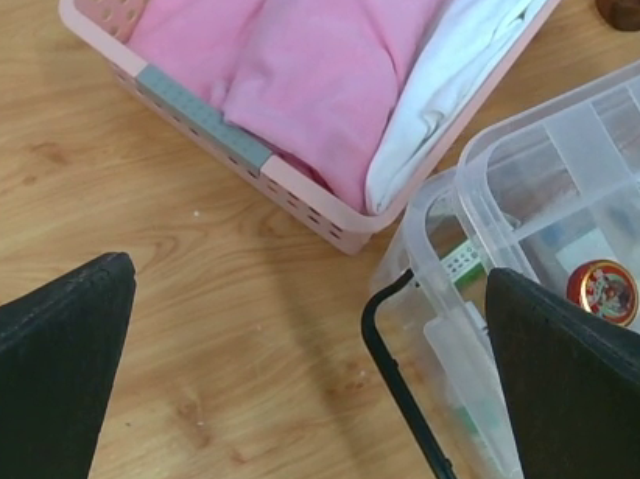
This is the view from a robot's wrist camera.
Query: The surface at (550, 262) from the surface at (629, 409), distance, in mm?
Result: Straight line: 176 millimeters.
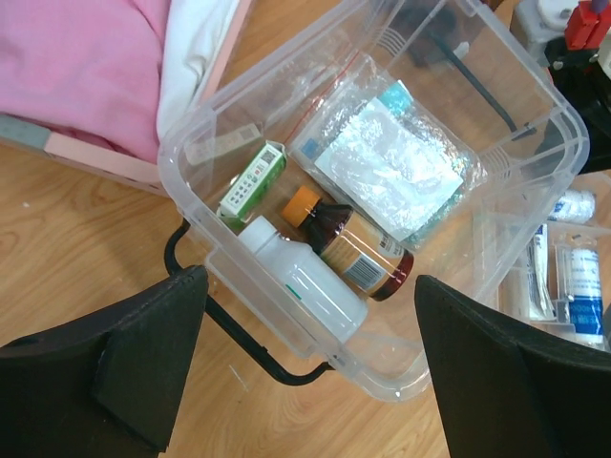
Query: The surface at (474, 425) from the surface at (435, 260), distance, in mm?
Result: Straight line: 241 millimeters.
